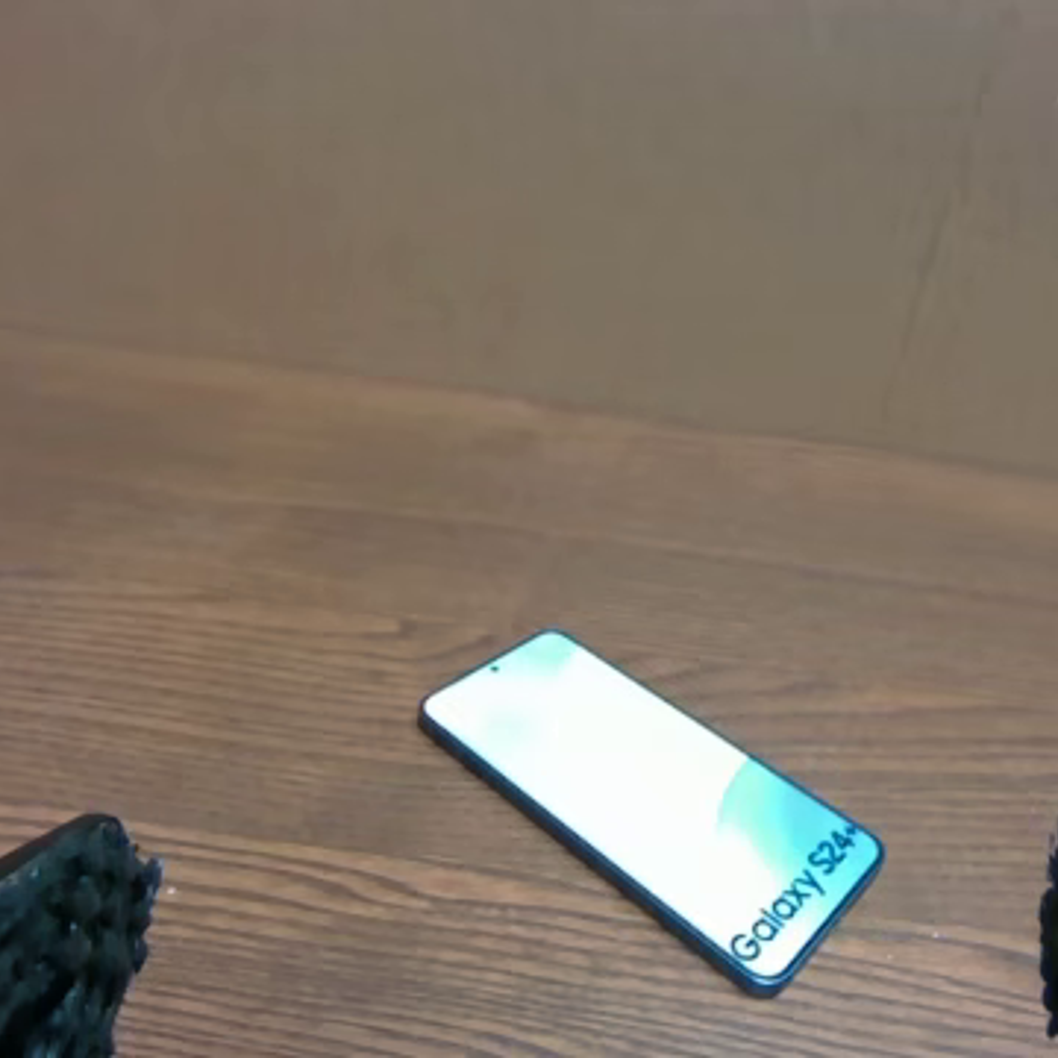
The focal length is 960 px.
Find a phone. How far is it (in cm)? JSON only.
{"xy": [686, 821], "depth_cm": 31.5}
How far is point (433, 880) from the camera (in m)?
0.29
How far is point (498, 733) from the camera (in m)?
0.34
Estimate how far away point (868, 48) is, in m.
0.52
